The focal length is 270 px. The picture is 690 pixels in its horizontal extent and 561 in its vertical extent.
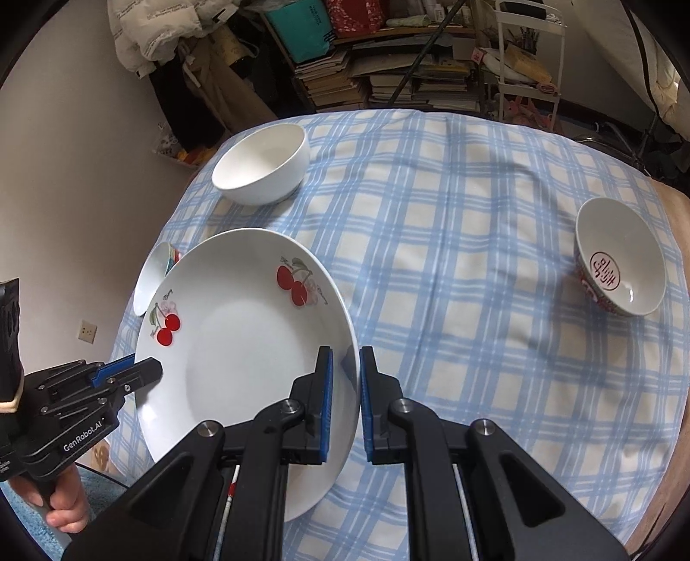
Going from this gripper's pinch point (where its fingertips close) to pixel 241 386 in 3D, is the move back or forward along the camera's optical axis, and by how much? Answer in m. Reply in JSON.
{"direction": "forward", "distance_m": 0.020}

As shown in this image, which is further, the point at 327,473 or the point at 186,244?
the point at 186,244

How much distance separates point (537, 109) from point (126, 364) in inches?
51.93

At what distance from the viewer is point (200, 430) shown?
61 mm

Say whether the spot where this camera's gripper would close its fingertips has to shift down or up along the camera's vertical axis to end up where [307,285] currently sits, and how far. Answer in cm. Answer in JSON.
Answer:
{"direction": "up", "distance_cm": 3.7}

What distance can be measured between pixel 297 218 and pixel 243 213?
0.312 ft

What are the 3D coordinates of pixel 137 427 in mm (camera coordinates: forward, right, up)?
(267, -311, -212)

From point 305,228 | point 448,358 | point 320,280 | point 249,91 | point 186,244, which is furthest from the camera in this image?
point 249,91

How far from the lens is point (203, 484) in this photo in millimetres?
42

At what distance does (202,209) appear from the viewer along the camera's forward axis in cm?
37.9

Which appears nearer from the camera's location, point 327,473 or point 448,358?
point 327,473

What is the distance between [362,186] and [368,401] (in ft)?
0.812

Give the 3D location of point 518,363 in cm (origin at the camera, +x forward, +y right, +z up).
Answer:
(17.4, 13.9, -6.2)

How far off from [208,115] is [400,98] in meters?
0.746

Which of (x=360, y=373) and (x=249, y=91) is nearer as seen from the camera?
(x=360, y=373)

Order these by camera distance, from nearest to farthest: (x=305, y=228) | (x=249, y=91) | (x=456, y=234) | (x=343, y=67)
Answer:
(x=456, y=234) → (x=305, y=228) → (x=343, y=67) → (x=249, y=91)

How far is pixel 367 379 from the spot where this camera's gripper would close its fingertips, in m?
0.037

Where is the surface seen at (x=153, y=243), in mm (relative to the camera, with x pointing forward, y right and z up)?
(1010, -899, 202)

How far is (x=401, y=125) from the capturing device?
0.308m

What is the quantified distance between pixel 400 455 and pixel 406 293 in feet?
0.567

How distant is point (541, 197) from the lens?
0.212 metres

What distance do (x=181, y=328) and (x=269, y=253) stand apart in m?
0.095

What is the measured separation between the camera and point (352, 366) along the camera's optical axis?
111mm

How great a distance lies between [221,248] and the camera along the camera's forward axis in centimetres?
16.1

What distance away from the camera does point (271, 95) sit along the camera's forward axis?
87.2 centimetres

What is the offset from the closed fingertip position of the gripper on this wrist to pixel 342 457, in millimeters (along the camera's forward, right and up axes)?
(-28, -2, -39)

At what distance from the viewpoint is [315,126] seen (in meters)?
0.368
